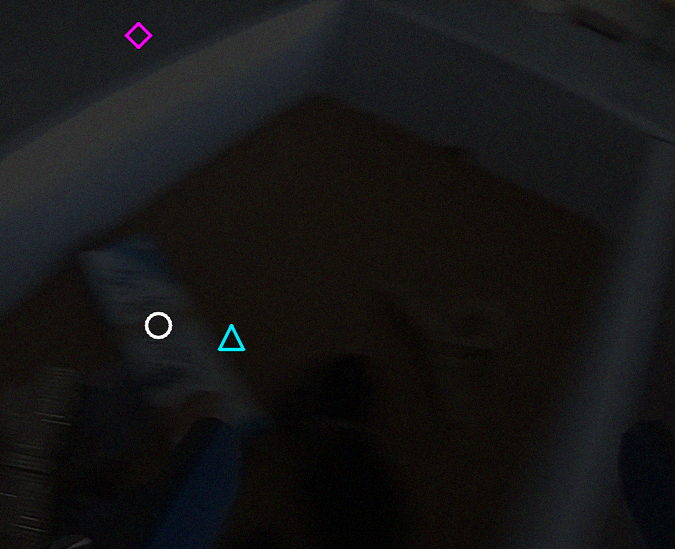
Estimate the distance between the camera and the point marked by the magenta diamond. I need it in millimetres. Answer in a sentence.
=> The point marked by the magenta diamond lies at roughly 1814 mm from the camera.
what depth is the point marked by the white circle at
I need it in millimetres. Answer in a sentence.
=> The point marked by the white circle lies at roughly 309 mm from the camera.
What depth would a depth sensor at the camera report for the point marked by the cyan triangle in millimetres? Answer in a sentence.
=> The distance between the lens and the point marked by the cyan triangle is 331 mm.
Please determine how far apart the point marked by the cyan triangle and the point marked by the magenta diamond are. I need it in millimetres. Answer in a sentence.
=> Going straight from the point marked by the cyan triangle to the point marked by the magenta diamond covers 1804 mm.
